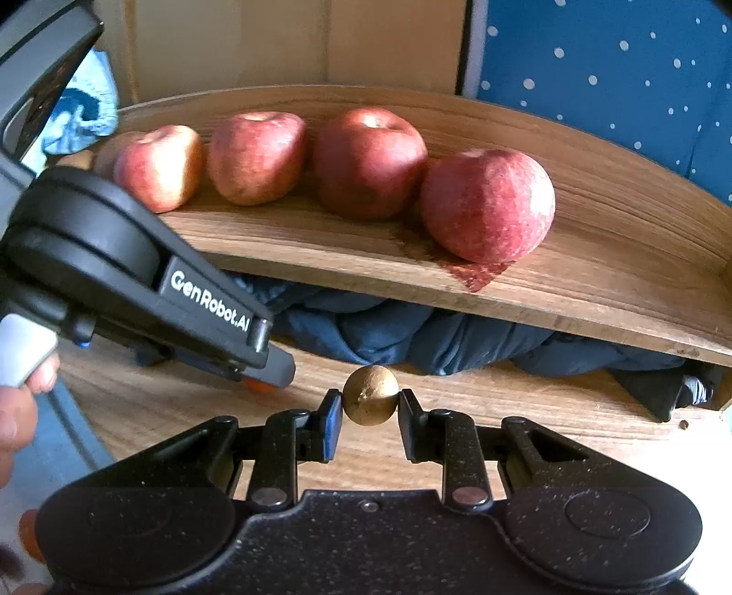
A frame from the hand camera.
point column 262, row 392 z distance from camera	19 cm
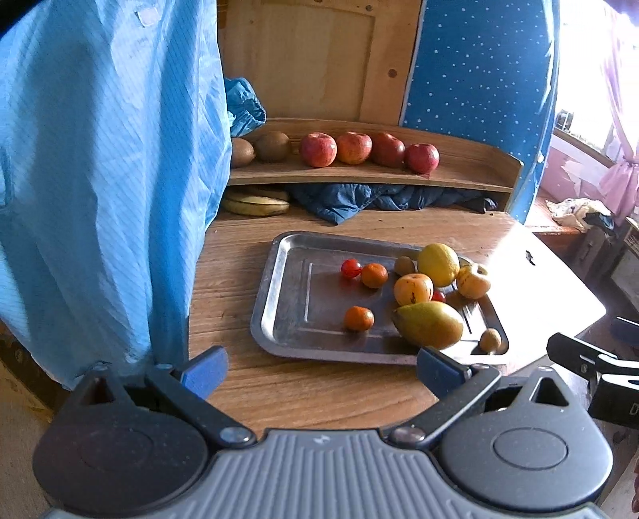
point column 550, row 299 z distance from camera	39 cm
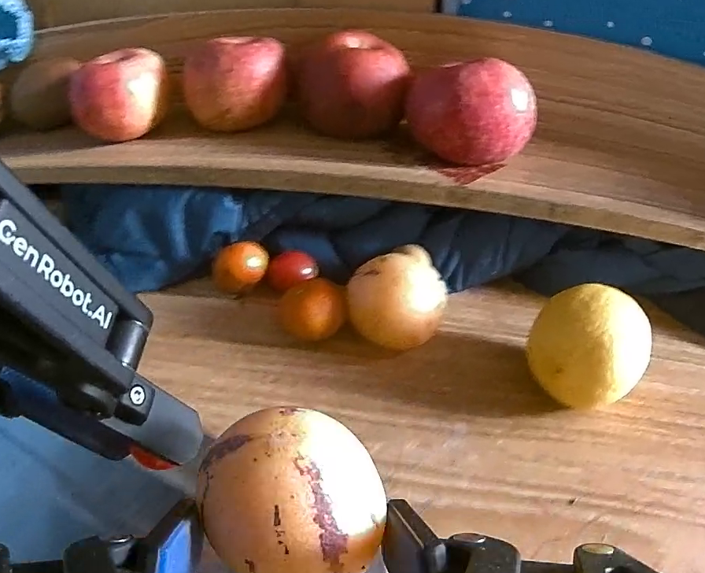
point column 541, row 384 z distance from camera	25 cm
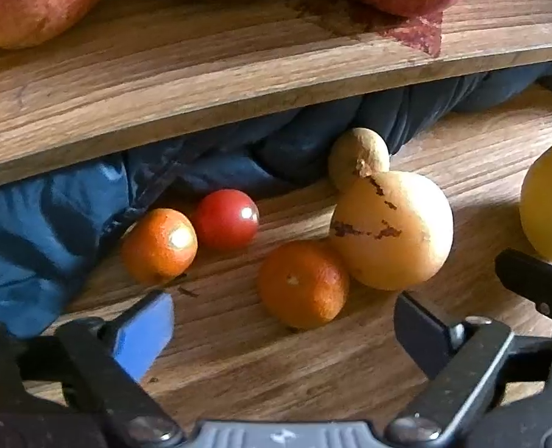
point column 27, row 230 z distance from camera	14 cm
